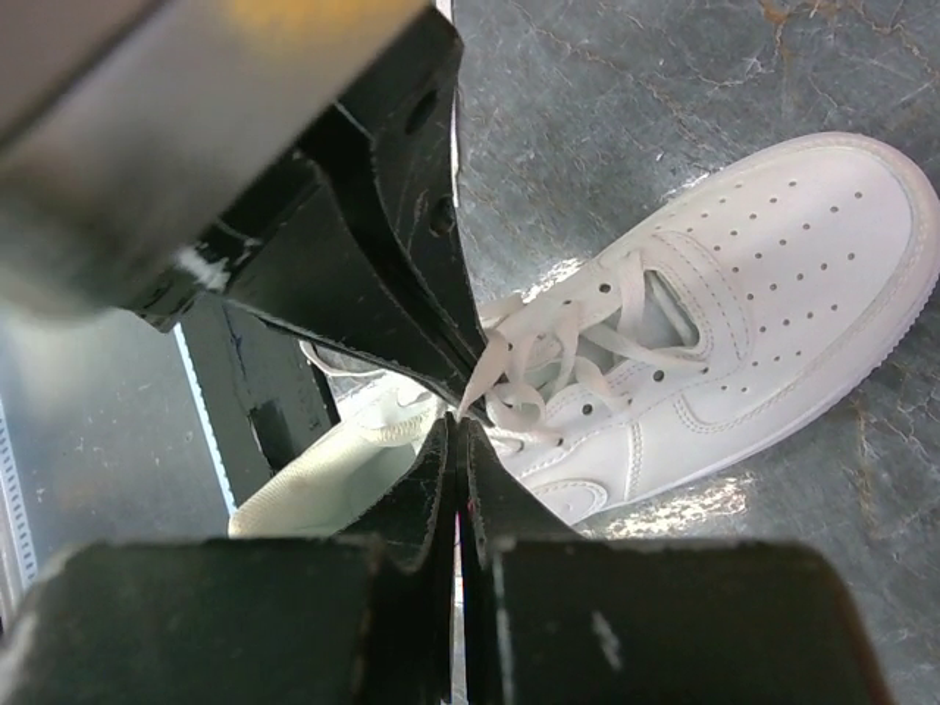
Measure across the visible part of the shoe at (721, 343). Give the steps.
Physical span ≈ 9.3 cm
Edge pixels: (646, 219), (780, 440)
Span in pixels = √((780 − 646)² + (440 − 219)²) = 258 px
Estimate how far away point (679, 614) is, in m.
0.031
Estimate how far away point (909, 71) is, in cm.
20.6
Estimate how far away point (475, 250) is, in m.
0.306
